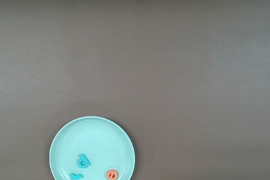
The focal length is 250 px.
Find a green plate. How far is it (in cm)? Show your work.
Pixel: (91, 138)
Opposite edges: (49, 159), (135, 159)
Span in the image = 135 − 49 = 86 px
Actual span ≈ 20.0 cm
Distance from the camera = focal length × actual span ÷ span in the image = 250 × 20.0 ÷ 86 = 58.1 cm
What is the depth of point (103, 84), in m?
0.584
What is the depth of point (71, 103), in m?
0.592
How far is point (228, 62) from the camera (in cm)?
56.1
